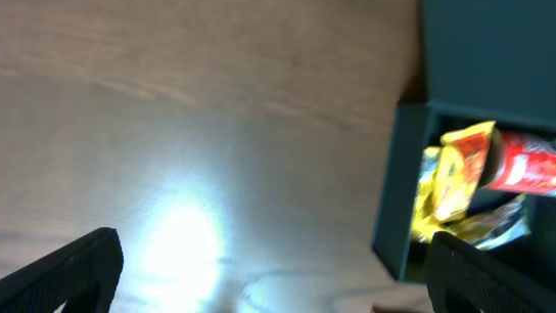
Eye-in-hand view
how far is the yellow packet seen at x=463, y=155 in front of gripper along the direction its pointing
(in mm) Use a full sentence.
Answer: Measured along the approach axis, the fingertips are short of the yellow packet seen at x=463, y=155 by 237mm.
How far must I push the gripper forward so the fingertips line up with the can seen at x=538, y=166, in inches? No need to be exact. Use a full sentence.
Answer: Along where the gripper points, the separation between its tips and the can seen at x=538, y=166 is 9in.
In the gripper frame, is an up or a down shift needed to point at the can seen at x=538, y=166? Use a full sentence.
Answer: For pointing at the can seen at x=538, y=166, the required vertical shift in the end effector's frame is down.
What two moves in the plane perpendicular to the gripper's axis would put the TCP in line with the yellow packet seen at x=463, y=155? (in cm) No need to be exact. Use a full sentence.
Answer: The sideways and vertical offset from the gripper's axis to the yellow packet seen at x=463, y=155 is 21cm right and 11cm down.
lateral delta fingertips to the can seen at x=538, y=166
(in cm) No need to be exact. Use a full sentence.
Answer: The left-right offset of the can seen at x=538, y=166 with respect to the end effector is 28cm right.
